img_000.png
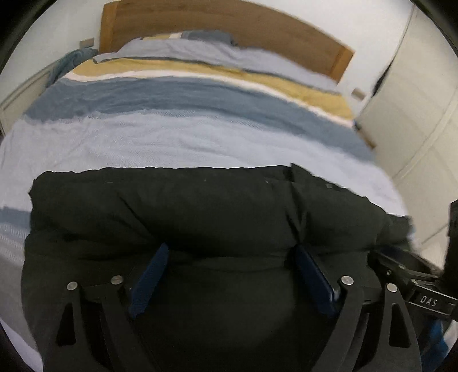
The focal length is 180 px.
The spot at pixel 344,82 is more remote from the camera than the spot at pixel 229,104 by 53 centimeters.
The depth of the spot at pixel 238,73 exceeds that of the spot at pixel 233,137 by 31 centimeters.
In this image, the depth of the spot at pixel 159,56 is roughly 63 centimeters.
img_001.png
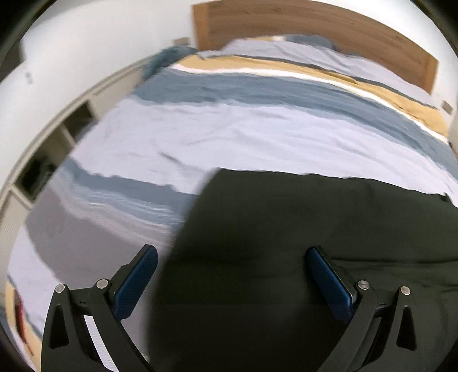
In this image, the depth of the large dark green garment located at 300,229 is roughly 13 centimeters.
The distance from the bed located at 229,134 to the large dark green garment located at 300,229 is 27 centimeters.
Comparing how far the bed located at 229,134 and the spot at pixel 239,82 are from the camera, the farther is the spot at pixel 239,82.
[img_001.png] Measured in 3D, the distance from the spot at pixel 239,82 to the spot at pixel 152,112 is 31 centimeters.
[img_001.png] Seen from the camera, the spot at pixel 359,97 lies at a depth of 48 centimeters.
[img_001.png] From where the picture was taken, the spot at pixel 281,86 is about 50 centimeters away.
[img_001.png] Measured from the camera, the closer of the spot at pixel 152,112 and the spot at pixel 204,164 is the spot at pixel 204,164.
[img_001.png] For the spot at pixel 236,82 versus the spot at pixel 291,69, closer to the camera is the spot at pixel 236,82.
